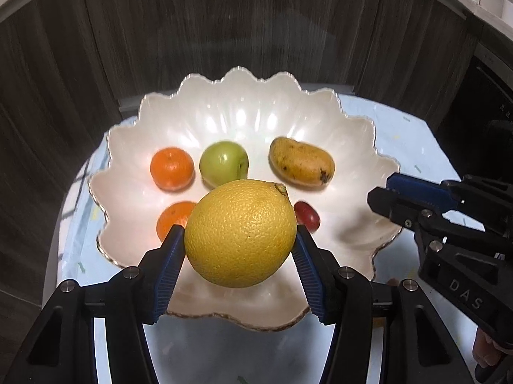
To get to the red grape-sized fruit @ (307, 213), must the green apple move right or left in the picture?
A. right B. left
A
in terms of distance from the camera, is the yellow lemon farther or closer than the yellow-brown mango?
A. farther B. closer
B
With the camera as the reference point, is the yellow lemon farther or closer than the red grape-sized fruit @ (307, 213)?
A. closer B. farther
A
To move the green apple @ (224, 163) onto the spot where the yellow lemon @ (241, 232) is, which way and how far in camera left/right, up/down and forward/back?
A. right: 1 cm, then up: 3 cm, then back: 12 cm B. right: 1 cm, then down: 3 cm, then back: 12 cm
B
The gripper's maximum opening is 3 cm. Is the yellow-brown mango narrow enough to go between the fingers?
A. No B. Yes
A
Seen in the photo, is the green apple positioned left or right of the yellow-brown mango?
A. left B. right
A
